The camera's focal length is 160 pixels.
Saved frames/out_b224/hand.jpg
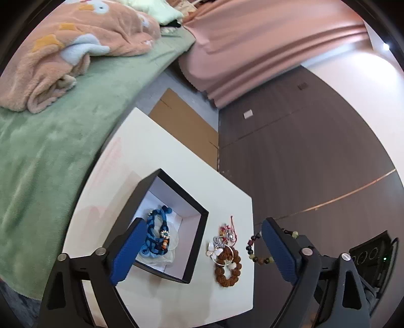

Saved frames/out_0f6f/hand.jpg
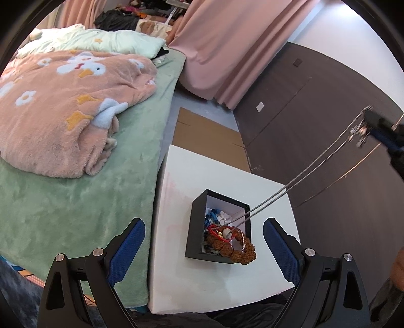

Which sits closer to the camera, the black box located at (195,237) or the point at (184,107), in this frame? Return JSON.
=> {"result": "black box located at (195,237)"}
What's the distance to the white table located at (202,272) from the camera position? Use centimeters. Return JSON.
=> {"result_cm": 23.2}
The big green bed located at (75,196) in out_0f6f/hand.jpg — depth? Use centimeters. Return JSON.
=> {"result_cm": 19.6}
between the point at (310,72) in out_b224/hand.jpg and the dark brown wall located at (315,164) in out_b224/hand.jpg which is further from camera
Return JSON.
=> {"result": "point at (310,72) in out_b224/hand.jpg"}
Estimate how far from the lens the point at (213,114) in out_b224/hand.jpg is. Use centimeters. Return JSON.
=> {"result_cm": 160.5}
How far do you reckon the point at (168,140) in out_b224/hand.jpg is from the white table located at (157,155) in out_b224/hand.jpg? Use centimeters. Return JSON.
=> {"result_cm": 5.2}
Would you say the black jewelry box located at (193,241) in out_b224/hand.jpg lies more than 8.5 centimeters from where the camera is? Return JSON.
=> {"result": true}
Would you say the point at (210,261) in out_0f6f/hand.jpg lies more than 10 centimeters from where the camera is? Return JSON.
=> {"result": true}
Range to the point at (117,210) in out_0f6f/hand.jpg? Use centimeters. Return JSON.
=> {"result_cm": 22.4}
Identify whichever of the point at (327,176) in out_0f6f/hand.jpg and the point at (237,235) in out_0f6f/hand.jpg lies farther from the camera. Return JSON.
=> {"result": "point at (327,176) in out_0f6f/hand.jpg"}
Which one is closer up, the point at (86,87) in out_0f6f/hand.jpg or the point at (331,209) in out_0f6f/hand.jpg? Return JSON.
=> {"result": "point at (86,87) in out_0f6f/hand.jpg"}
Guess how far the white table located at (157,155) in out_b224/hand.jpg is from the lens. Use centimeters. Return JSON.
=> {"result_cm": 26.3}
